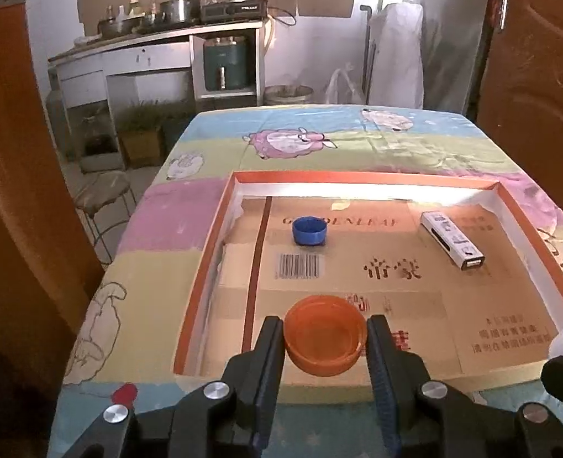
Compared with the orange bottle cap @ column 326, row 341, the blue cap @ column 309, row 232 is farther from the lens by 171 millimeters.
The shallow cardboard tray @ column 202, row 270 lies at a distance from the blue cap @ column 309, row 232 of about 95 millimeters.
The camera sees the small white box @ column 451, row 239 at a depth of 276 millimeters.
For the cartoon-print cloth @ column 153, row 270 versus the point at column 468, row 29, the deeper object is the point at column 468, row 29.
The picture puts the shallow cardboard tray @ column 202, row 270 at a depth of 248 millimeters.
